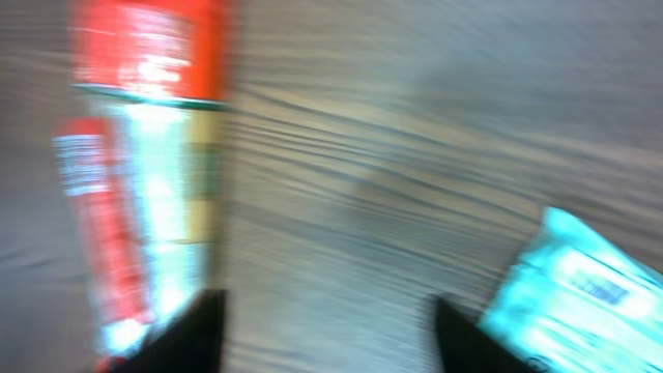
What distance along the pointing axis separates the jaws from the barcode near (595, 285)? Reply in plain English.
Along where the gripper points, the separation between its tips and the barcode near (595, 285) is 4.4 cm.

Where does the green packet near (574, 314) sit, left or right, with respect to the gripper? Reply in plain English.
The lateral correction needed for the green packet near (574, 314) is to the right.

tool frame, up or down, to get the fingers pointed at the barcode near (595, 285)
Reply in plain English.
In the end effector's frame, the vertical direction toward the barcode near (595, 285) is down.

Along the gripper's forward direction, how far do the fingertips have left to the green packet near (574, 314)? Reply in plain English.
Along where the gripper points, the separation between its tips and the green packet near (574, 314) is 4.1 cm.

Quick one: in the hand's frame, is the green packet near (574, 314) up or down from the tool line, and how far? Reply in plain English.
For the arm to point straight at the green packet near (574, 314), its up/down shift in the gripper frame is 4.4 cm down.

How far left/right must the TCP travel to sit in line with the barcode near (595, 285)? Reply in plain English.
Measured sideways from the fingers, the position of the barcode near (595, 285) is 11.7 cm to the right.

